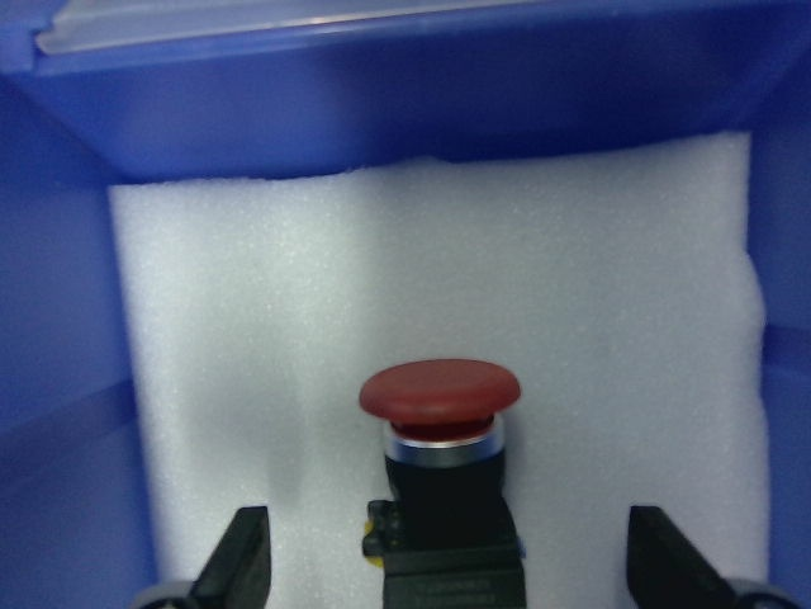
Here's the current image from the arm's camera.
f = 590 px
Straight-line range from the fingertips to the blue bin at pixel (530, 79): 11.4 centimeters.
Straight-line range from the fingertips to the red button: 4.7 centimeters.
